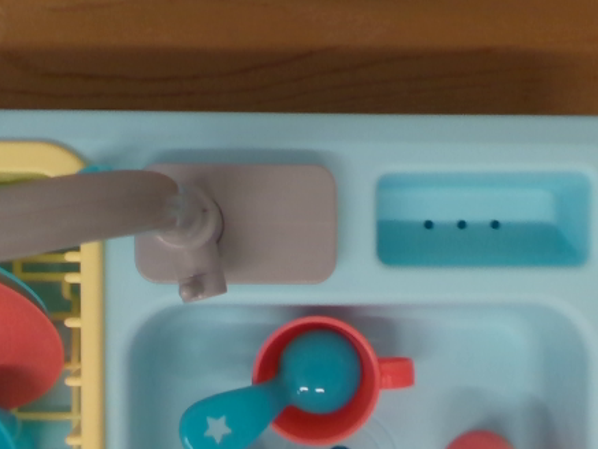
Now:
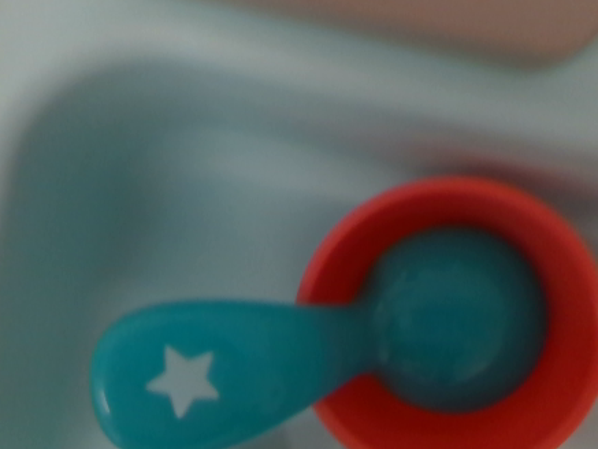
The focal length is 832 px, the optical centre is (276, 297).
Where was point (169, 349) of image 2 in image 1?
[208, 418]
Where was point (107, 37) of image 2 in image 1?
[157, 306]
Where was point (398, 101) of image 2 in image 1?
[272, 302]
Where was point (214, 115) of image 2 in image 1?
[195, 308]
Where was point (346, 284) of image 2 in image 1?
[271, 368]
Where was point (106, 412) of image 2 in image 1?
[190, 448]
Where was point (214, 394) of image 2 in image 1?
[229, 431]
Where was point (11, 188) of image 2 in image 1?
[130, 370]
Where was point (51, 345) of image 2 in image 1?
[147, 427]
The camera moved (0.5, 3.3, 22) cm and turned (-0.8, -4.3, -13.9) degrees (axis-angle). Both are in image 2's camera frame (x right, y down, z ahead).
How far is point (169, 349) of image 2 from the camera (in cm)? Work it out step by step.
In image 1: (208, 418)
Lens distortion: small
With the camera's turn undone = (208, 418) rotated by (0.8, 4.3, 13.9) degrees = (245, 394)
Disparity in x = 245 - 169 = 76 px
Pixels from centre = 245 - 276 = -31 px
Depth = (focal length × move right - pixels from centre × move ahead) / disparity = (832 × 0.5 - (-31) × 22) / 76 = (416 - (-682)) / 76 = 1098 / 76 = 14.4 cm
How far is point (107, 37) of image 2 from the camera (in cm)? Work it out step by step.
In image 1: (157, 306)
Lens distortion: small
With the camera's turn undone = (157, 306) rotated by (0.8, 4.3, 13.9) degrees = (222, 273)
Disparity in y = 273 - 37 = 236 px
Pixels from centre = 273 - 297 = -24 px
Depth = (focal length × move down - pixels from centre × move ahead) / disparity = (832 × 3.3 - (-24) × 22) / 236 = (2745.6 - (-528)) / 236 = 3273.6 / 236 = 13.9 cm
